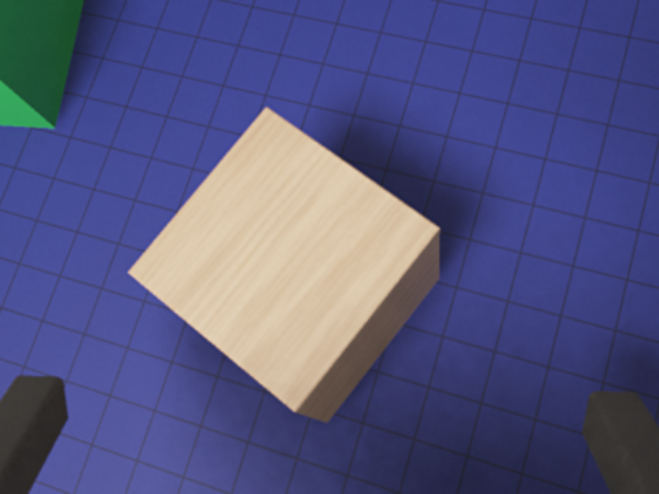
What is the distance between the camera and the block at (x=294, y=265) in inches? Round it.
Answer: about 6 in
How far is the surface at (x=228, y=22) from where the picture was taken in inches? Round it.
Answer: about 9 in
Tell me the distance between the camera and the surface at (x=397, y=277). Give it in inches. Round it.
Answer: about 6 in
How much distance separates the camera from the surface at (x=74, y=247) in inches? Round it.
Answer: about 8 in
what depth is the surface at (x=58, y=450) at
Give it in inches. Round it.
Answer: about 8 in
